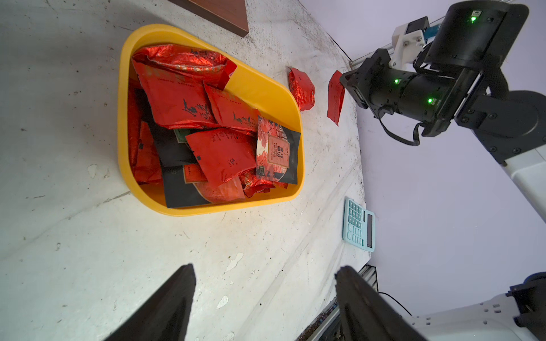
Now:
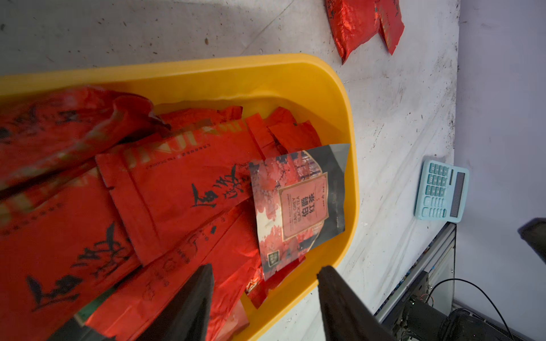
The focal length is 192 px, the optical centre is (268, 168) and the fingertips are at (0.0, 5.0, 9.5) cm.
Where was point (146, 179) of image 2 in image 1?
[217, 99]
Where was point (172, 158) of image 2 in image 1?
[226, 99]
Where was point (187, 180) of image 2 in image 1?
[231, 109]
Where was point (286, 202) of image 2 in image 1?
[271, 142]
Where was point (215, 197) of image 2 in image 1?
[241, 121]
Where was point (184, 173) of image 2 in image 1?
[230, 106]
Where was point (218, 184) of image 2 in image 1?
[243, 118]
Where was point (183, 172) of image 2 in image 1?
[230, 106]
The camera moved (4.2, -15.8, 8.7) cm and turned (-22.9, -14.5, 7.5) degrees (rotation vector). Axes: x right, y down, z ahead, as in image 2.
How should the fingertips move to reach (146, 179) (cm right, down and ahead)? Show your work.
Same point in image 1: (217, 99)
Lens distortion: small, but non-square pixels can throw off triangulation
Depth: about 9.8 cm
Right of the camera = (x - centre x) * depth / focal length = (146 - 268) * 9.8 / 192 = -6.2 cm
Down from the camera = (y - centre y) * depth / focal length = (179 - 168) * 9.8 / 192 = 0.6 cm
Offset = (right, down, depth) - fingertips = (-6.2, 0.6, 9.8) - (0.0, 5.0, 9.5) = (-6.2, -4.4, 0.3) cm
Would the fingertips close on that exact spot? no
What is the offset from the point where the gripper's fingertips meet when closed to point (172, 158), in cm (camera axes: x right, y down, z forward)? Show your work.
Same point in image 1: (226, 99)
Lens distortion: small
Corrected for the turn = (226, 99) rotated by (22.9, 14.5, -7.5) degrees = (255, 1)
Shift in y = 1 - 158 = -157 px
Pixels from centre = 1 - 168 = -167 px
Depth = (focal length * move down - pixels from centre * move ahead) / shift = (192 * (-15.8) - (-167) * 8.7) / (-157) = (-3033.6 - (-1452.9)) / (-157) = -1580.7 / (-157) = 10.1 cm
Right of the camera = (x - centre x) * depth / focal length = (172 - 268) * 10.1 / 192 = -5.0 cm
Down from the camera = (y - centre y) * depth / focal length = (158 - 168) * 10.1 / 192 = -0.5 cm
Offset = (right, down, depth) - fingertips = (-5.0, -0.5, 10.1) - (0.0, 5.0, 9.5) = (-5.0, -5.5, 0.6) cm
Would the fingertips close on that exact spot? no
